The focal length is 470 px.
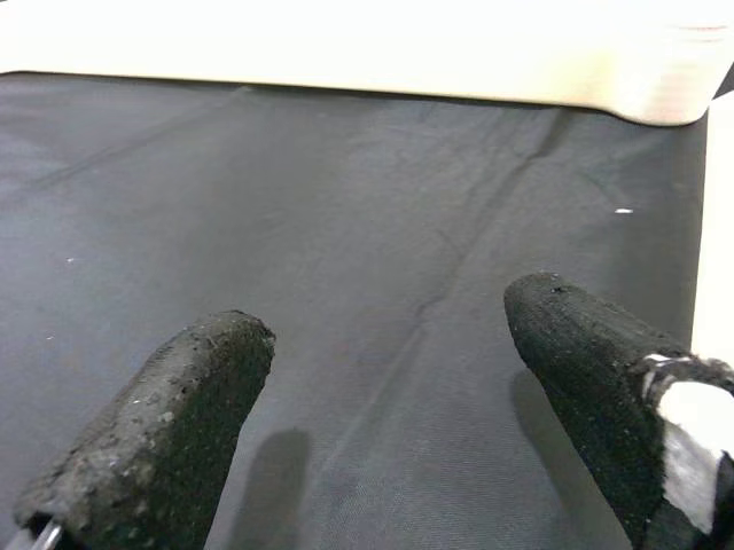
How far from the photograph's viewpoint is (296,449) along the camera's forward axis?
141 millimetres

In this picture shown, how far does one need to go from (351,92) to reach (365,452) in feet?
0.76

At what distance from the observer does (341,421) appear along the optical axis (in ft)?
0.48

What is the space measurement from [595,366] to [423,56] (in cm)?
24.4

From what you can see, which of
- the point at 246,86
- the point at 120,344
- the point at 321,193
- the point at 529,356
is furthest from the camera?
the point at 246,86

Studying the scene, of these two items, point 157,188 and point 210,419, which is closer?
point 210,419

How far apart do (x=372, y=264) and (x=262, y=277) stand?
1.80 inches

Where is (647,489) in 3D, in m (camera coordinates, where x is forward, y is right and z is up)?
(0.066, 0.038, -0.030)

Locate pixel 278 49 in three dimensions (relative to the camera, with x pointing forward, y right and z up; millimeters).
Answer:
(297, -61, 143)

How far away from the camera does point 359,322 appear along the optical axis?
174 mm

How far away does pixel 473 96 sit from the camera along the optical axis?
0.902 feet

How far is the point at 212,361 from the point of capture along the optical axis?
7.6 cm

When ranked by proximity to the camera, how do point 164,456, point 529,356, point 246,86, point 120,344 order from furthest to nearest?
1. point 246,86
2. point 120,344
3. point 529,356
4. point 164,456

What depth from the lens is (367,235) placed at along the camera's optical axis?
207mm

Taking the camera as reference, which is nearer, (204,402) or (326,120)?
(204,402)

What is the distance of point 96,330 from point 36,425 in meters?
0.04

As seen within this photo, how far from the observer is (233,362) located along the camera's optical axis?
3.31 inches

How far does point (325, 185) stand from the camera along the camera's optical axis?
0.23 metres

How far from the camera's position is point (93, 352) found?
17.3 centimetres

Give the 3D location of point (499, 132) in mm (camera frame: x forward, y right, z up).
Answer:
(253, 67, 77)

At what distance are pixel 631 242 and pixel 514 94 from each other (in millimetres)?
120

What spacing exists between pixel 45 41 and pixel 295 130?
217mm

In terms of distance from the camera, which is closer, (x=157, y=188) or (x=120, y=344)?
(x=120, y=344)
